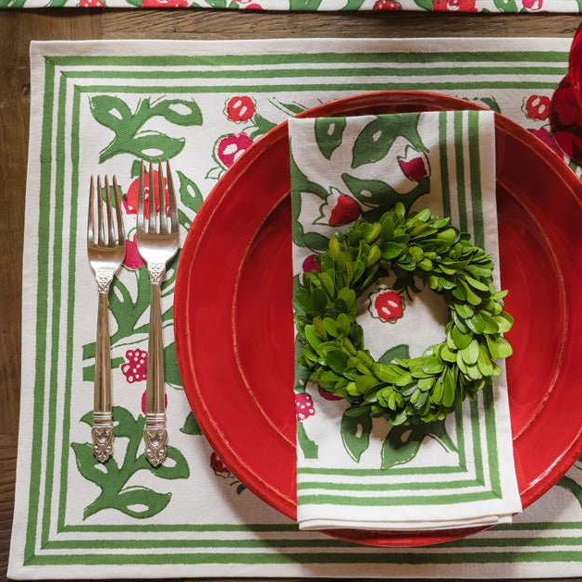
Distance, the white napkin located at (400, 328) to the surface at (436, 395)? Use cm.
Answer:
5.0
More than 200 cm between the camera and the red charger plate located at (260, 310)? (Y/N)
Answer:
N
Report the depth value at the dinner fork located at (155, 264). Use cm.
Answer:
81.9
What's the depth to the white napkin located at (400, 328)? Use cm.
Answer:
79.7
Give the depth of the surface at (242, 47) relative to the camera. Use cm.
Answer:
83.5
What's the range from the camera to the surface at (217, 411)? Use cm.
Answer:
79.2
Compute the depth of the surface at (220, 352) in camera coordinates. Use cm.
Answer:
80.1
